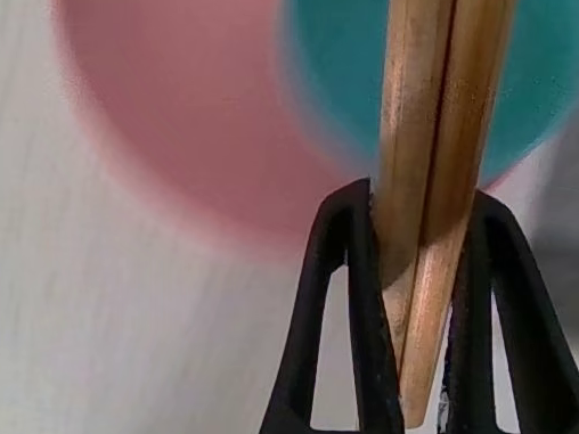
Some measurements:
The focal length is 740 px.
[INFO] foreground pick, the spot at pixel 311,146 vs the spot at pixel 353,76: spot at pixel 353,76
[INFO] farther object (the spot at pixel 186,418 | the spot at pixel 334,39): spot at pixel 186,418
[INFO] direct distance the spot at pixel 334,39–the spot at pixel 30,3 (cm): 12.7
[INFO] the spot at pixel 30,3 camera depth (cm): 30.3
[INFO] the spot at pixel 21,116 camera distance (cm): 31.2
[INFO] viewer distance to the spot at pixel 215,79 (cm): 30.2
